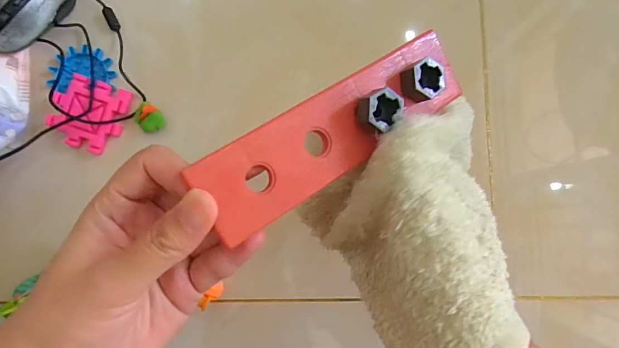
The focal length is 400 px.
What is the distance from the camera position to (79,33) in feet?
1.546

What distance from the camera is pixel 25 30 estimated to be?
0.428m

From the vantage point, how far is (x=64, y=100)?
45.0cm

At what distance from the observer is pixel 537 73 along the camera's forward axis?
455mm

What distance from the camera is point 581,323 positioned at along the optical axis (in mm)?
425

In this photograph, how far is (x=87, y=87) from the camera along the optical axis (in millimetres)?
452

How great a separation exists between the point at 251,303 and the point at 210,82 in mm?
250

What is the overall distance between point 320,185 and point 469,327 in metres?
0.090

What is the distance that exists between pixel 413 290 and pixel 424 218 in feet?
0.117

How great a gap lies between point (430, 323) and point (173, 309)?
0.406ft

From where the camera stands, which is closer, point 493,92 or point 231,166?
point 231,166

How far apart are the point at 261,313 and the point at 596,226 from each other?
14.80 inches

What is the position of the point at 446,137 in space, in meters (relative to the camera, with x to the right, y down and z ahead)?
(0.065, -0.017, 0.190)

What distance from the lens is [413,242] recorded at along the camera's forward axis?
0.184 meters

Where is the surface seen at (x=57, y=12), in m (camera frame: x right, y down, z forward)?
(-0.288, -0.185, 0.461)

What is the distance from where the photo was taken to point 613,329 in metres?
0.424

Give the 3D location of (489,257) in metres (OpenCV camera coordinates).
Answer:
(0.085, 0.039, 0.190)

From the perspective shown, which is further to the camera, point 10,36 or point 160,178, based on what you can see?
point 10,36

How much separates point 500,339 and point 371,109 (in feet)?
0.382

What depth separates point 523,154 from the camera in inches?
17.75

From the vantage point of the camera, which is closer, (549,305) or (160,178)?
(160,178)
